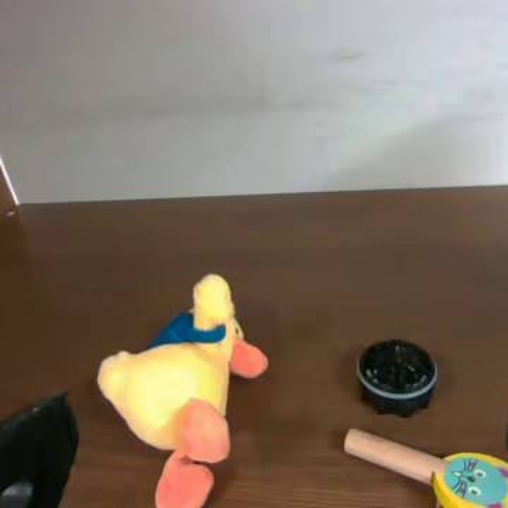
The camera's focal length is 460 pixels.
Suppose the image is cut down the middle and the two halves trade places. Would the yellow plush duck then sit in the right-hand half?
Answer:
yes
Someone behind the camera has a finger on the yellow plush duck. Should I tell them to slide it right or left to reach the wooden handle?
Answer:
right
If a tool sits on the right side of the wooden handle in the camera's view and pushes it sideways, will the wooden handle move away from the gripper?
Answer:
no
